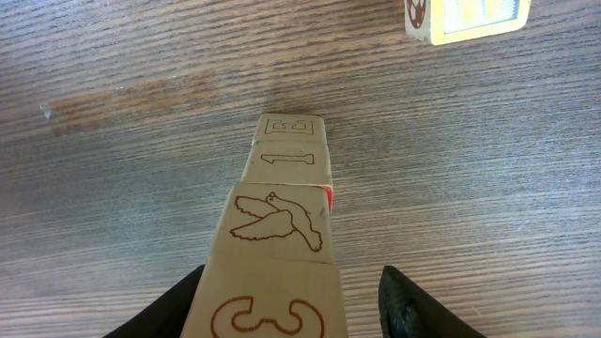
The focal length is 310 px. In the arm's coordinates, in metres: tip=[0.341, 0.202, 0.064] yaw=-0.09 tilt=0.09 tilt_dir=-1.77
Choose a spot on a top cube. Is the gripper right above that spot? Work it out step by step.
Top cube: at (273, 314)
Going straight down, the gripper lands at: (299, 162)
Error right in the picture ≈ -0.004 m
Error up in the picture ≈ 0.024 m (as if seen from straight overhead; perspective puts the point's pixel below the landing spot)
Picture right, in the arm's axes = (cos(yaw), sin(yaw)) = (cos(-0.09), sin(-0.09)) = (0.996, -0.090)
Picture up, in the arm's axes = (-sin(yaw), cos(yaw)) = (0.090, 0.996)
Move = error right · picture right + error up · picture up = -0.004 · (0.996, -0.090) + 0.024 · (0.090, 0.996) = (-0.002, 0.024) m
Goal = tip + move = (0.341, 0.202) + (-0.002, 0.024) = (0.339, 0.226) m
Length of the move = √((-0.002)² + 0.024²) = 0.024 m
Lined up (within 0.02 m)? 0.024 ≥ 0.02, so no
